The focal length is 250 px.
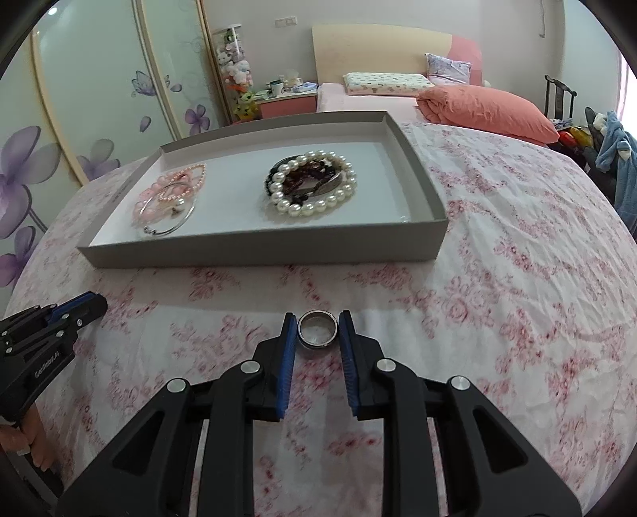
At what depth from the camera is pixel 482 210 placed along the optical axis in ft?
0.57

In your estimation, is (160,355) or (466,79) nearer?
(160,355)

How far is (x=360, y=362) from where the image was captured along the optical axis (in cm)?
8.2

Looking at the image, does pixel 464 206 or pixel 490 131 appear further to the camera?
pixel 490 131

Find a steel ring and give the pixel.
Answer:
[318, 329]

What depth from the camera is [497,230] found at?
158 millimetres

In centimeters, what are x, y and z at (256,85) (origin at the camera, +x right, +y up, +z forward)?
(-53.6, 150.0, 170.5)

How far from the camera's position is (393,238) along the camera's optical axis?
13.1cm

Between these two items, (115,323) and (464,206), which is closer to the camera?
(115,323)

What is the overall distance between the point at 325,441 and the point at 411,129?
354 millimetres

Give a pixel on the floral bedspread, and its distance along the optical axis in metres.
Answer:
(497,247), 0.147 metres

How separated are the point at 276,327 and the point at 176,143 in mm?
315

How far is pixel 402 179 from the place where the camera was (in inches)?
7.93

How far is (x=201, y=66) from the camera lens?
1.35 m

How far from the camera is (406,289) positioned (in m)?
0.14

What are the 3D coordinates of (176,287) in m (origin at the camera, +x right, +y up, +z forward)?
(-0.103, -0.021, 0.156)

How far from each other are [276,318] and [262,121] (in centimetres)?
25.2

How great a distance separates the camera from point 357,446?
0.283 ft

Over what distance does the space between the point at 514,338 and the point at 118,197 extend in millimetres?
394
